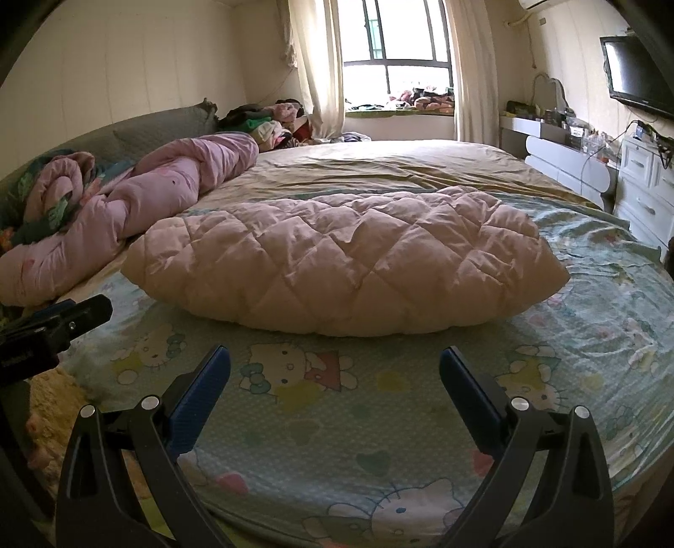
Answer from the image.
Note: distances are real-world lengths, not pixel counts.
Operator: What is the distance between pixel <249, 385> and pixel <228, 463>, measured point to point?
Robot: Approximately 3.4 inches.
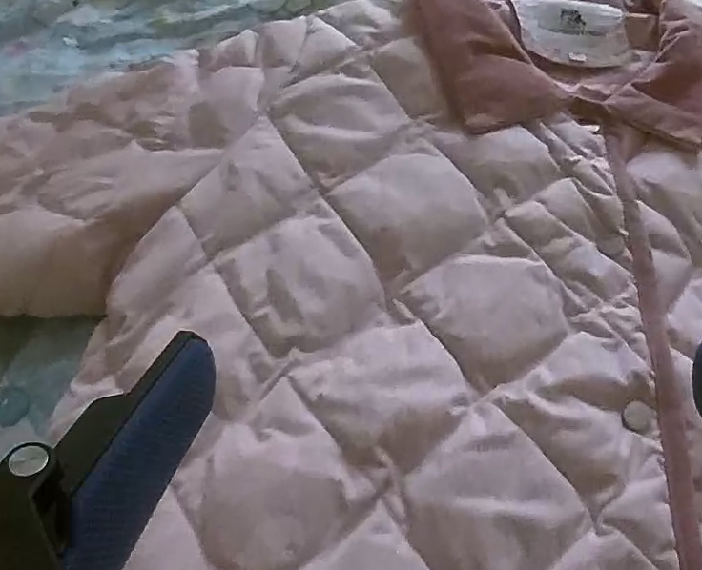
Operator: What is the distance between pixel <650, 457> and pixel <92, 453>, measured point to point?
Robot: Approximately 9.3 inches.
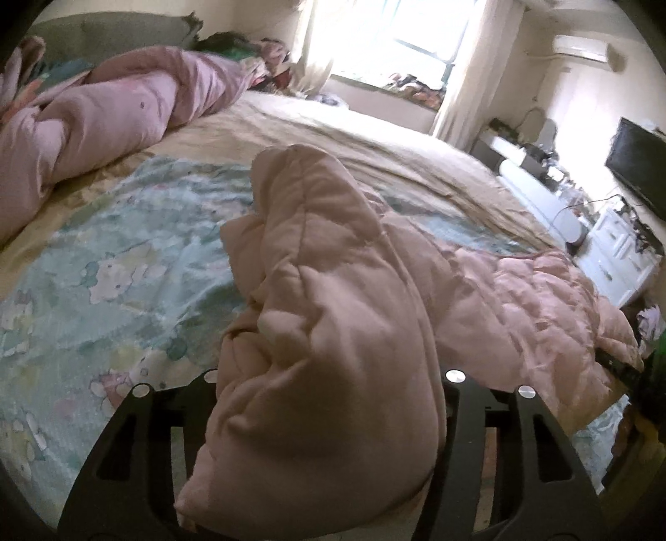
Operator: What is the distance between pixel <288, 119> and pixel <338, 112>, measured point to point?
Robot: Approximately 20.2 inches.
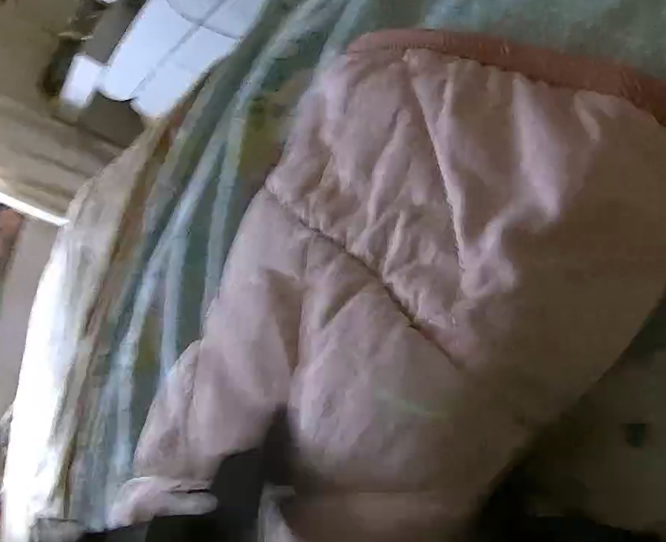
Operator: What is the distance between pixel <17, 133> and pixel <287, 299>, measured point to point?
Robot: Approximately 105.8 inches.
